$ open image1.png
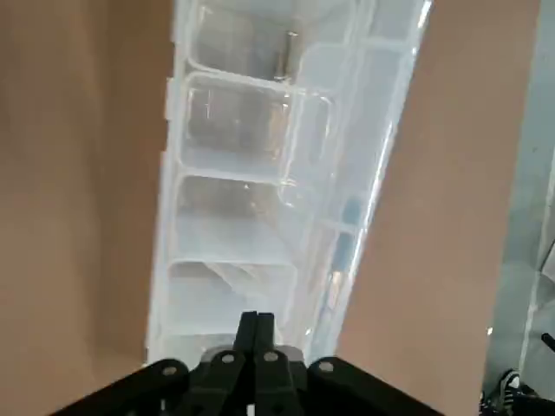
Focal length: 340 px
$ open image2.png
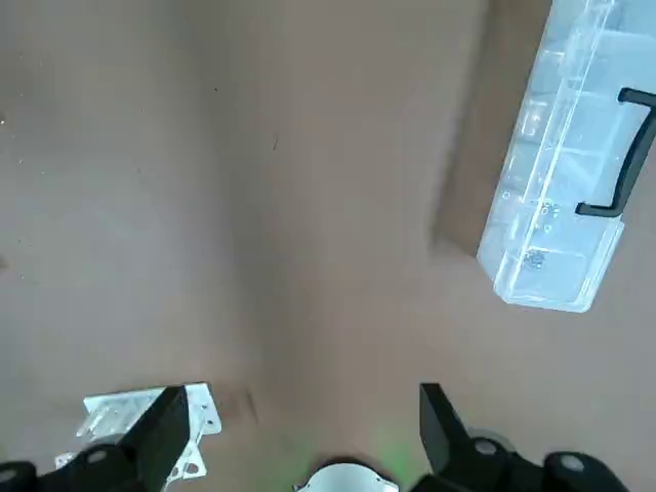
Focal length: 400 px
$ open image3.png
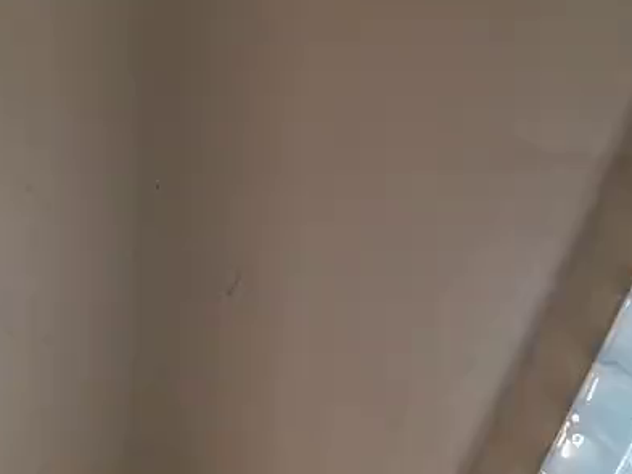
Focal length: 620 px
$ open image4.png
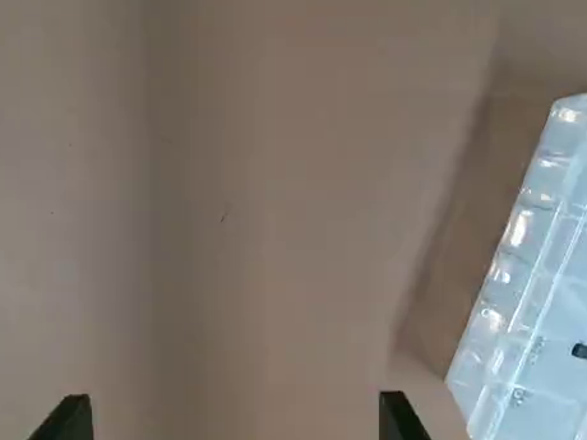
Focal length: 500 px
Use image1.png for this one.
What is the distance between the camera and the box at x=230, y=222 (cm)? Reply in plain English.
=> Around 28.7 centimetres.
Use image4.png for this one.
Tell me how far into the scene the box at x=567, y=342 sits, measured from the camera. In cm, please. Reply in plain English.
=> I'd say 47.9 centimetres.
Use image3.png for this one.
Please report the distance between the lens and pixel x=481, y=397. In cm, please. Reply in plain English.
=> 52.1 centimetres or so.
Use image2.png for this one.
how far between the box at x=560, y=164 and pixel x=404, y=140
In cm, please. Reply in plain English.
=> approx 18.2 centimetres
